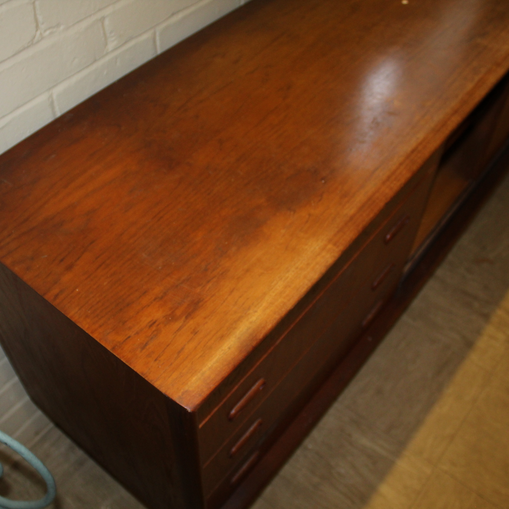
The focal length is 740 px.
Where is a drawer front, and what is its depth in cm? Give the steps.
Location: (304, 338)
Edges: (203, 480), (427, 178)
Size in pixels = sqrt((427 - 203)^2 + (480 - 178)^2) = 376 px
Physical size: about 48.9 cm
Depth = focal length * physical size / size in pixels = 740 * 48.9 / 376 = 96.2 cm
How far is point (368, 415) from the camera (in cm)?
129.1
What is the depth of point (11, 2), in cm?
90.2
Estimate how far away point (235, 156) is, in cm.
93.5
